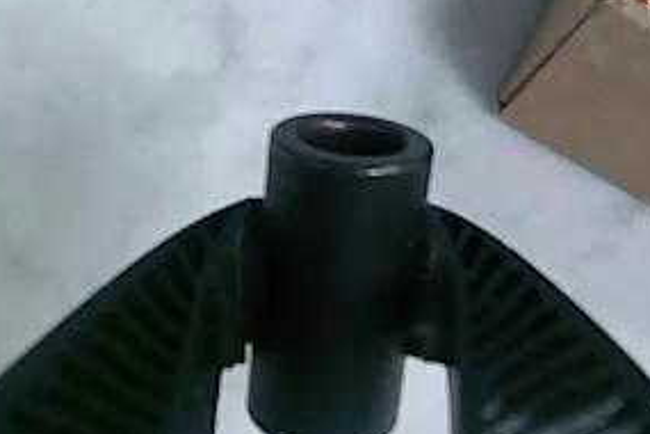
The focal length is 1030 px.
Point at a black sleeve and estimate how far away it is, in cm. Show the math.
Position in the image: (331, 343)
Endpoints: (245, 283), (452, 283)
Size in pixels = 452 - 245 = 207 px
True size ≈ 2.5 cm
Distance = focal length · true size / size in pixels = 1030 · 2.5 / 207 = 12.4 cm
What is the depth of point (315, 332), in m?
0.123
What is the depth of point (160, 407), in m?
0.095
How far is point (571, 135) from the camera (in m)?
0.215
